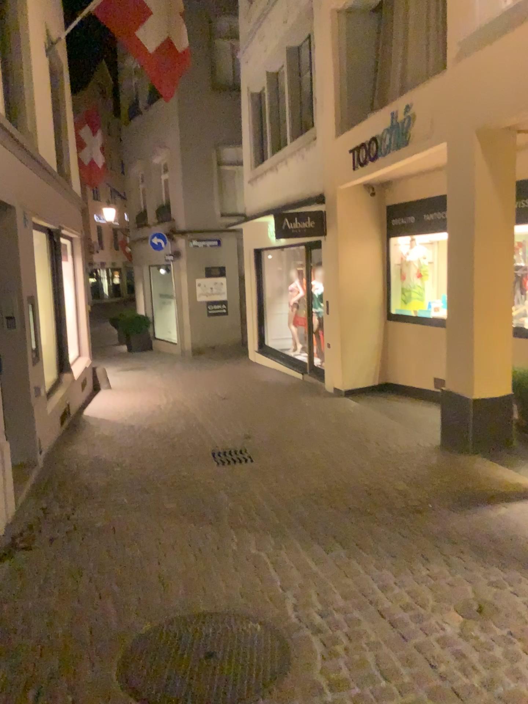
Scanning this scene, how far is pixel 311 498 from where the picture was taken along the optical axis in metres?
4.35

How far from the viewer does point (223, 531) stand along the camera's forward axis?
3.80m

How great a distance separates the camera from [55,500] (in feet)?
14.4

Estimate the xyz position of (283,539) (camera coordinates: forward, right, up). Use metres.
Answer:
(3.65, 0.13, -1.21)

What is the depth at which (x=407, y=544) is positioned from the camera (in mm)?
3465

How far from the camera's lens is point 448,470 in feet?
15.5

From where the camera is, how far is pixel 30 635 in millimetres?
2639

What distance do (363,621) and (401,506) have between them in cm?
151

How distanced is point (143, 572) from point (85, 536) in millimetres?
698

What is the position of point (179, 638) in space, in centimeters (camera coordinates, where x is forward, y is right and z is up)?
(260, -37, -130)

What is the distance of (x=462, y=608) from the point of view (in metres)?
2.73

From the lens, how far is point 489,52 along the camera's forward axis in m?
4.38

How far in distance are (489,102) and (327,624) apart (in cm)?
390

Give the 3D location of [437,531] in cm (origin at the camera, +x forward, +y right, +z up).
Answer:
(363, 108, -116)

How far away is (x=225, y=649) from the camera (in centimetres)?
251
